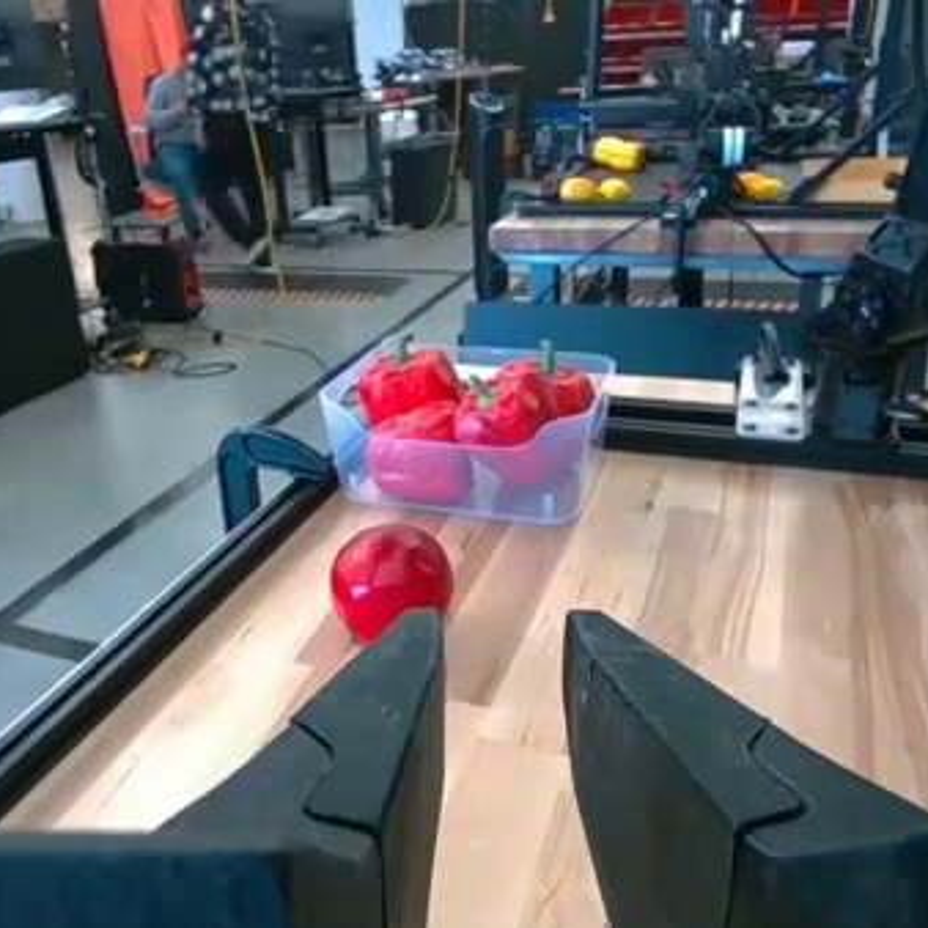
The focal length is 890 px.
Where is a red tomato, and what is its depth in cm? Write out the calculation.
Pixel: (391, 575)
Edge pixels: (334, 598), (445, 557)
Size in pixels = √((445 − 334)² + (598 − 557)²) = 118 px
Physical size ≈ 6.4 cm
Depth = focal length × physical size ÷ size in pixels = 890 × 6.4 ÷ 118 = 48.3 cm
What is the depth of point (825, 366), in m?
0.662
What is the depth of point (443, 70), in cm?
514.0
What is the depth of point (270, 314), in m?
4.396
